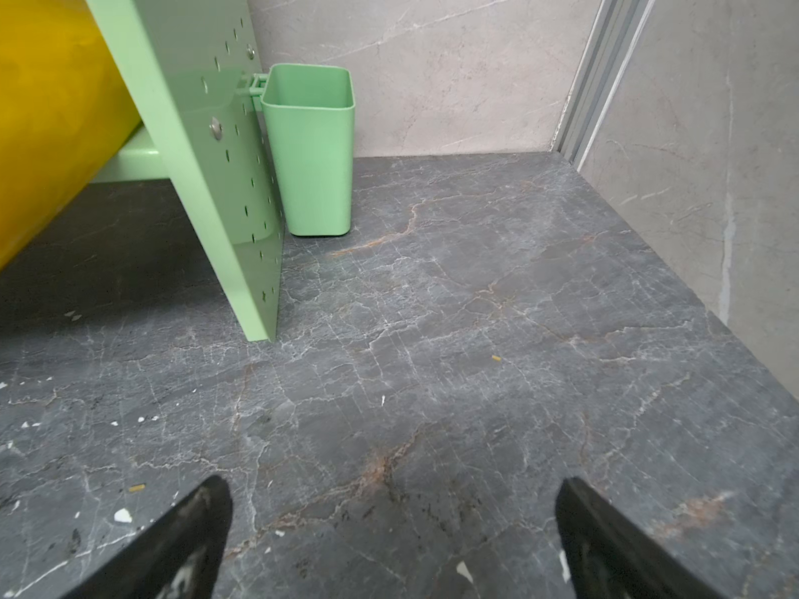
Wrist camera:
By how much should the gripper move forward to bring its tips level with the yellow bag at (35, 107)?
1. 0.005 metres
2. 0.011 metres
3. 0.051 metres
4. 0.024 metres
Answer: 3. 0.051 metres
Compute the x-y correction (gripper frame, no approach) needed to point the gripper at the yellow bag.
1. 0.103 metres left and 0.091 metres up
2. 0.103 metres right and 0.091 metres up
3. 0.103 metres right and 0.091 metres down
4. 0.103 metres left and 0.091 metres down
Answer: 1. 0.103 metres left and 0.091 metres up
